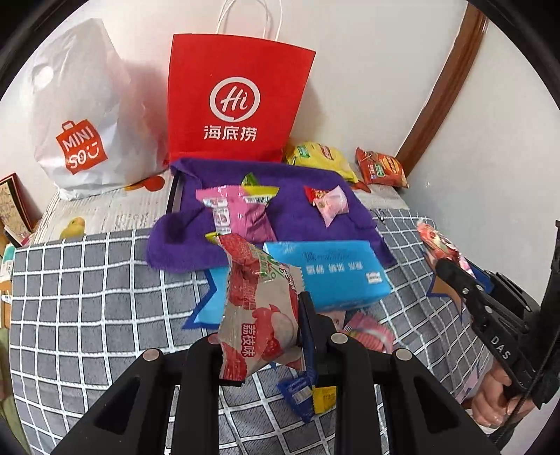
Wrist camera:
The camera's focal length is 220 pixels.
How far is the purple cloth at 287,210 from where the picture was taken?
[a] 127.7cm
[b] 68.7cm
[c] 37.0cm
[c] 37.0cm
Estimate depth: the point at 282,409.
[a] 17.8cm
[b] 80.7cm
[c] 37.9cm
[a] 17.8cm
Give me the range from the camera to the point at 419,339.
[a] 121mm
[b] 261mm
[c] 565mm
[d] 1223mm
[b] 261mm
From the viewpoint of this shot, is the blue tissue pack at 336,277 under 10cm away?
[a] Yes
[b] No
[b] No
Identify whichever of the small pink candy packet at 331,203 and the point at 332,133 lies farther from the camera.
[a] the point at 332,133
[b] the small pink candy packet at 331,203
[a] the point at 332,133
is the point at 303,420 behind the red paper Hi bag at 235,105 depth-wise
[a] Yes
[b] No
[b] No
